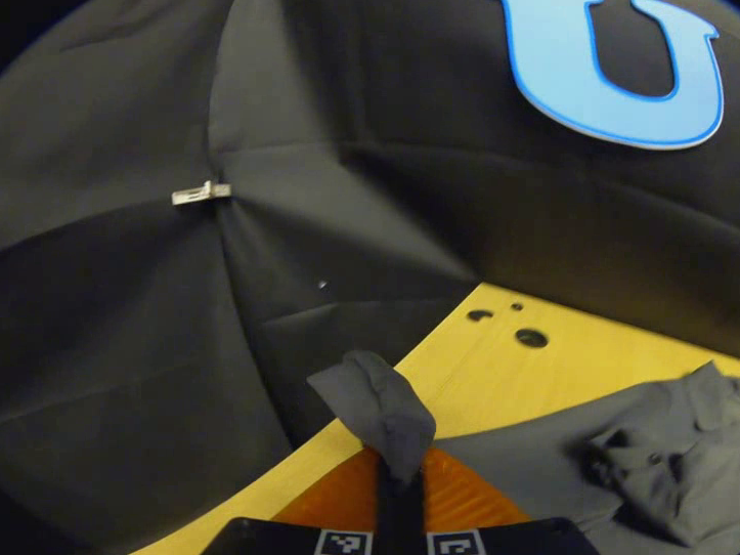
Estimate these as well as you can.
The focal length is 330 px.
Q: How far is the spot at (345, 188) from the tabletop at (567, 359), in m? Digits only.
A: 0.488
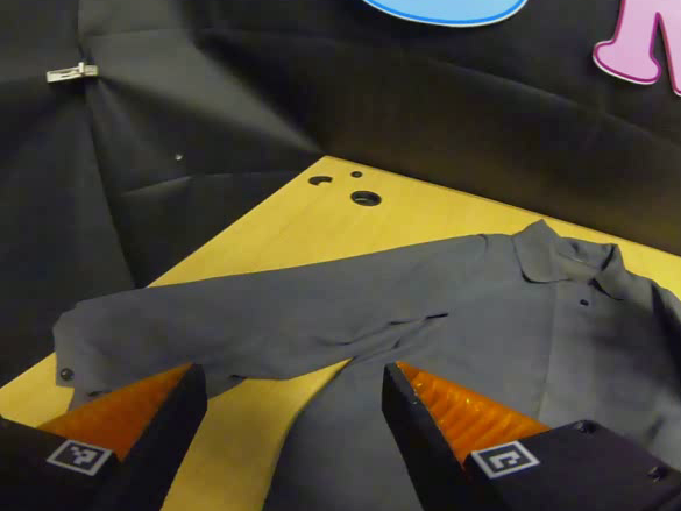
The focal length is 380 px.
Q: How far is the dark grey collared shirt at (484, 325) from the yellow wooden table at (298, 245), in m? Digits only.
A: 0.271
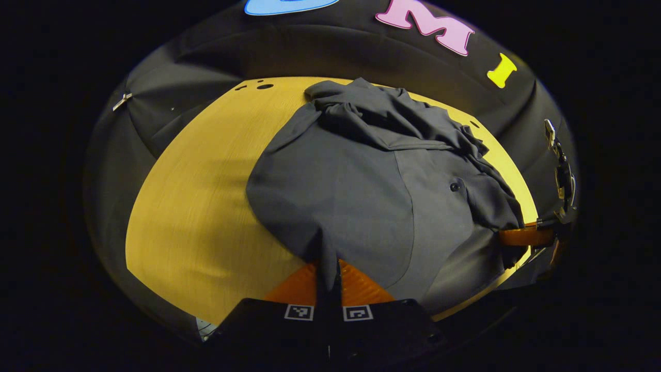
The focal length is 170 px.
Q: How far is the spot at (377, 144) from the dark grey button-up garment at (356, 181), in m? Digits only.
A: 0.087
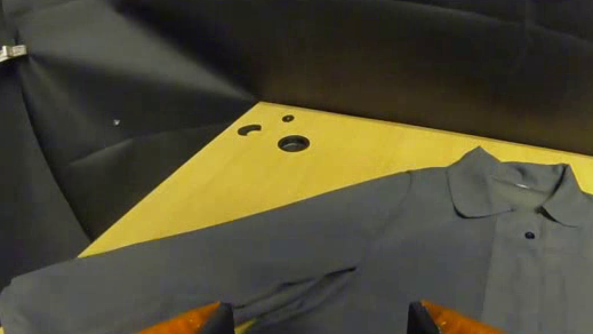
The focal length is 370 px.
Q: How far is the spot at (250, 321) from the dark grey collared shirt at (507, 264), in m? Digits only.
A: 0.285
